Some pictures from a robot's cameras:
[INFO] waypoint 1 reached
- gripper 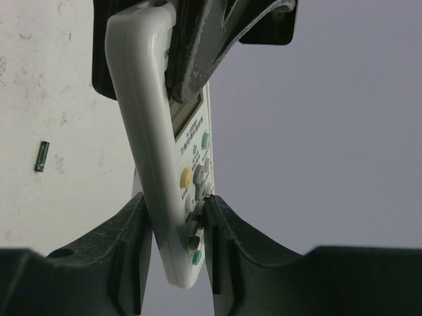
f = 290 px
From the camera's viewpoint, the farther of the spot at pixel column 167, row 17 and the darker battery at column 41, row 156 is the darker battery at column 41, row 156.
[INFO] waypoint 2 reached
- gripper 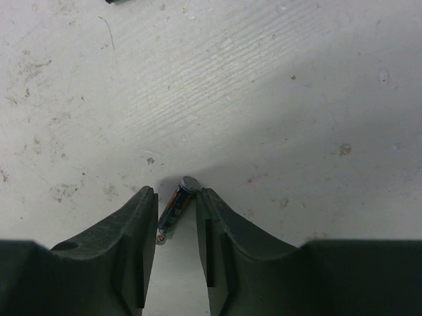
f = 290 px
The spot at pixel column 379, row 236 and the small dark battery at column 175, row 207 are 97 mm apart.
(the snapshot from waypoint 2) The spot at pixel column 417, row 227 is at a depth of 135 mm.
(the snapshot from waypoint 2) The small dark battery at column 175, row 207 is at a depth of 150 mm.
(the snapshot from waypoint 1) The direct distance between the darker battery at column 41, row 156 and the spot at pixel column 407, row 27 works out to 803 mm.
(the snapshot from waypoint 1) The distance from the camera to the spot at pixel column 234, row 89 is 777 mm.
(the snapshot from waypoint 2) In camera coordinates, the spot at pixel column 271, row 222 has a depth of 148 mm.
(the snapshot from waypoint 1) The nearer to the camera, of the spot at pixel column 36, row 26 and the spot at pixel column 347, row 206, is the spot at pixel column 36, row 26.
